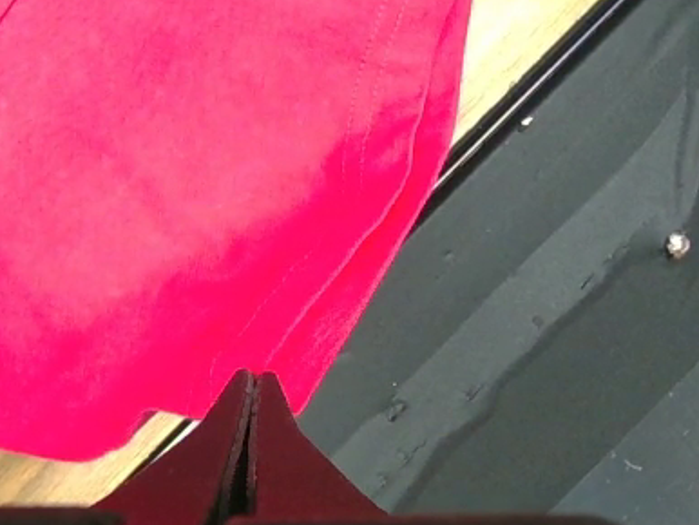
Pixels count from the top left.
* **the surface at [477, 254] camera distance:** 25.5 cm
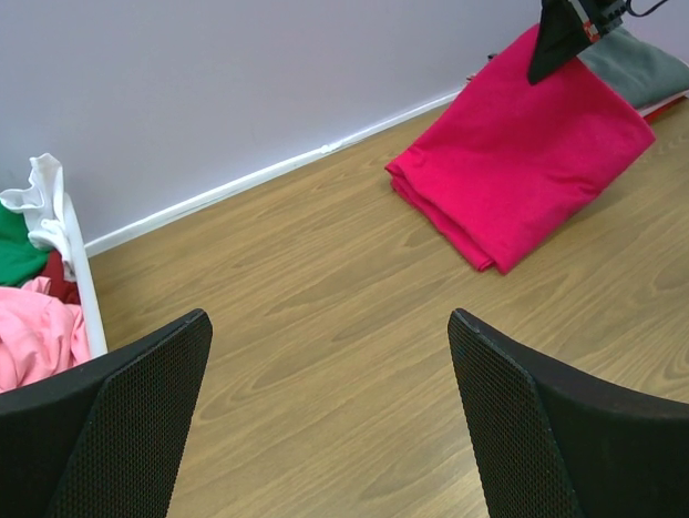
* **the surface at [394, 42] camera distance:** 66.6 cm
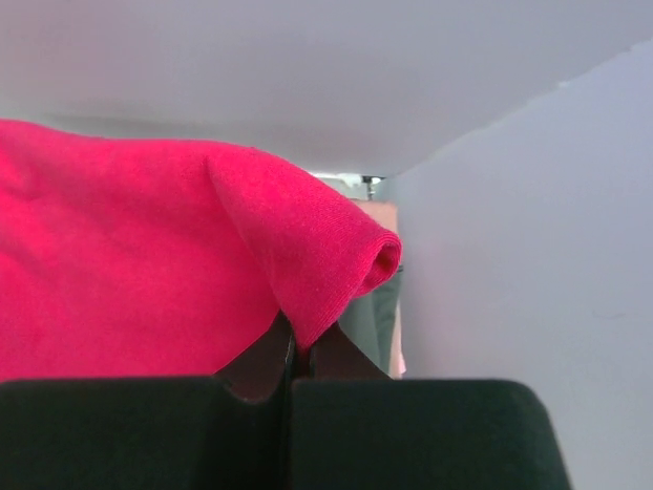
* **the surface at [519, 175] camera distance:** 31.6 cm
